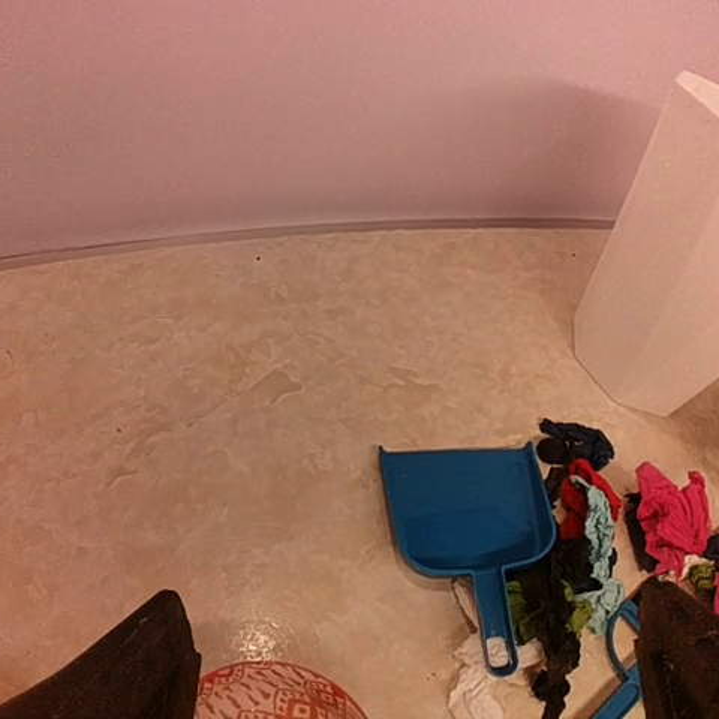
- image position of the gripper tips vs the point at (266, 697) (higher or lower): higher
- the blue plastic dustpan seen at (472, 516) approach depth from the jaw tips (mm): 234
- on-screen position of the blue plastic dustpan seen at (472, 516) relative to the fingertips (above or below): above
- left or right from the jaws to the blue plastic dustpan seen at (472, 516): right
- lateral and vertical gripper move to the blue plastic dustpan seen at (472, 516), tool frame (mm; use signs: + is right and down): (48, 189)
